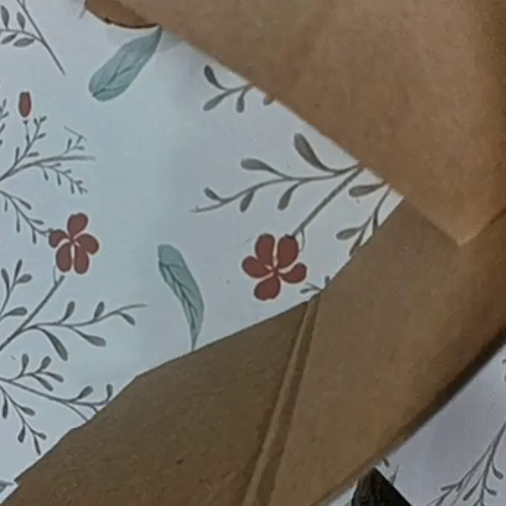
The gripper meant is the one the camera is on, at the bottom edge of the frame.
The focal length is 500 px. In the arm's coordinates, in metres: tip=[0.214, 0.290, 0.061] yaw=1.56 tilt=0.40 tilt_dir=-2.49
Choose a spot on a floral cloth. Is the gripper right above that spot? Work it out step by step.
Floral cloth: at (143, 209)
Going straight down, the gripper lands at: (270, 395)
Offset right in the image ≈ -0.038 m
Offset up in the image ≈ 0.055 m
Image right, in the arm's axes = (cos(yaw), sin(yaw)) = (cos(1.56), sin(1.56)) = (0.011, 1.000)
Image up, in the arm's axes = (-sin(yaw), cos(yaw)) = (-1.000, 0.011)
Move = offset right * image right + offset up * image up = -0.038 * (0.011, 1.000) + 0.055 * (-1.000, 0.011) = (-0.055, -0.037) m
Goal = tip + move = (0.214, 0.290) + (-0.055, -0.037) = (0.159, 0.253) m
Length of the move = sqrt((-0.055)^2 + (-0.037)^2) = 0.066 m
Lined up (within 0.02 m)? 0.066 >= 0.02, so no
